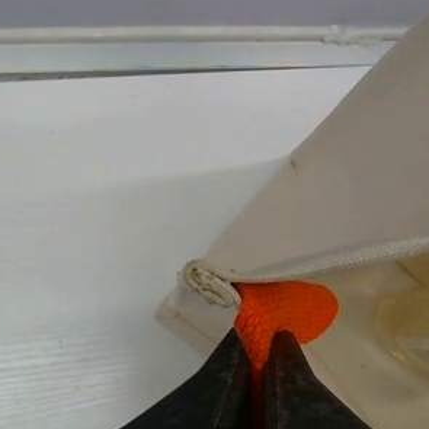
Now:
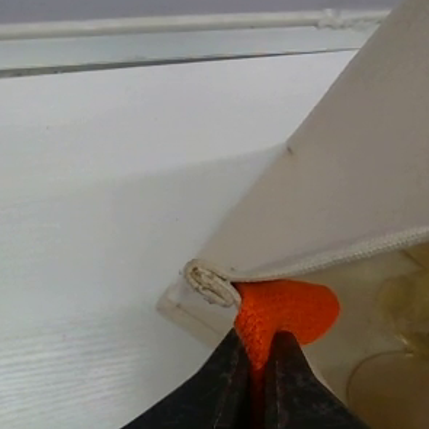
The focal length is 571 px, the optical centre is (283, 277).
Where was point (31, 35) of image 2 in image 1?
[38, 40]
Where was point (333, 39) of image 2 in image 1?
[338, 55]
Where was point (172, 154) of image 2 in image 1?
[175, 163]
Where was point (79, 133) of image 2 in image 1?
[82, 138]
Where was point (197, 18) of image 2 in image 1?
[204, 29]
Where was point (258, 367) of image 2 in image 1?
on the gripper
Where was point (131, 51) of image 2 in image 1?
[137, 59]
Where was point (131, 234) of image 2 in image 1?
[131, 242]
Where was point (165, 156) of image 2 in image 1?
[167, 165]
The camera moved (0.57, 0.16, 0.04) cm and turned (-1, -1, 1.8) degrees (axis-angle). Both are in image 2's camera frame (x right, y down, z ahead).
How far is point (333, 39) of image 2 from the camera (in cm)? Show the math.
Same point in image 1: (338, 55)
Lens distortion: small
With the camera's turn undone = (338, 55) rotated by (1, 1, -1.8) degrees = (341, 41)
Shift in x = 341 - 333 = 8 px, too small to triangulate
Estimated depth ≈ 41.3 cm
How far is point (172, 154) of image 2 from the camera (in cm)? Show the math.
Same point in image 1: (175, 163)
Lens distortion: small
With the camera's turn undone = (175, 163) rotated by (1, 1, -1.8) degrees = (181, 156)
Shift in x = 181 - 172 = 9 px, too small to triangulate
Estimated depth ≈ 37.0 cm
